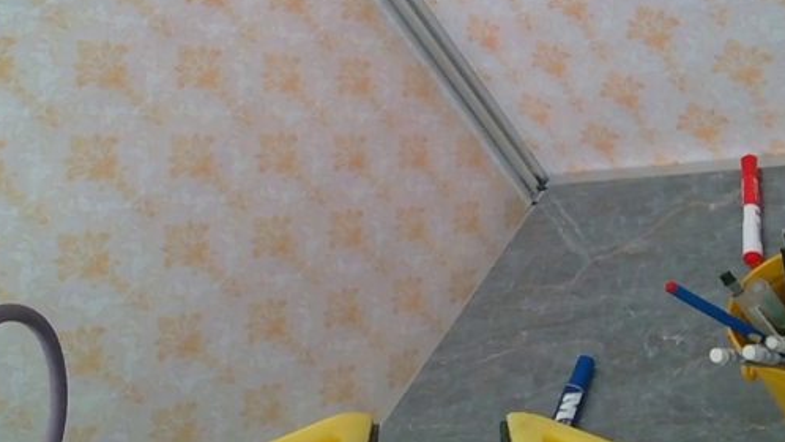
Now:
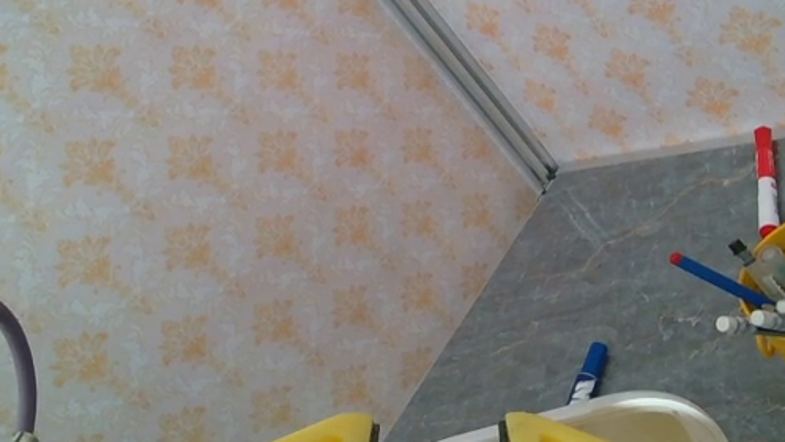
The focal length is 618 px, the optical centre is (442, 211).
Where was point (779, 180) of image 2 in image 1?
[763, 208]
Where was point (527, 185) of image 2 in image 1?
[517, 195]
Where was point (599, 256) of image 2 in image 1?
[588, 271]
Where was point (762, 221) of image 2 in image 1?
[746, 247]
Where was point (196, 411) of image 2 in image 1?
[188, 406]
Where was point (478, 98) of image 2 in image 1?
[474, 108]
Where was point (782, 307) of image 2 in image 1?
[772, 342]
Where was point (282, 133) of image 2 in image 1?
[283, 135]
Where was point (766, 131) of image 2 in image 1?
[753, 160]
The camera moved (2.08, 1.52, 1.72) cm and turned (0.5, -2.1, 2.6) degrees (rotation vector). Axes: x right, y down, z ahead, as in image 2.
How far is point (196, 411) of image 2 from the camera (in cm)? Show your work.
In image 1: (188, 406)
Lens distortion: small
Corrected for the turn = (188, 406) rotated by (-0.5, 2.1, -2.6) degrees = (222, 420)
Parallax in x = 222 - 196 = 26 px
Pixels from centre = 222 - 442 = -220 px
Depth = (focal length * move right - pixels from centre * move ahead) / parallax = (618 * 2.08 - (-220) * 1.72) / 26 = (1285.44 - (-378.4)) / 26 = 1663.84 / 26 = 64.0 cm
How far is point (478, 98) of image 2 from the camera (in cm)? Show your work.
In image 1: (474, 108)
Lens distortion: small
Corrected for the turn = (474, 108) rotated by (-0.5, 2.1, -2.6) degrees = (492, 111)
Parallax in x = 492 - 478 = 14 px
Pixels from centre = 492 - 442 = 50 px
Depth = (focal length * move right - pixels from centre * move ahead) / parallax = (618 * 2.08 - 50 * 1.72) / 14 = (1285.44 - 86) / 14 = 1199.44 / 14 = 85.7 cm
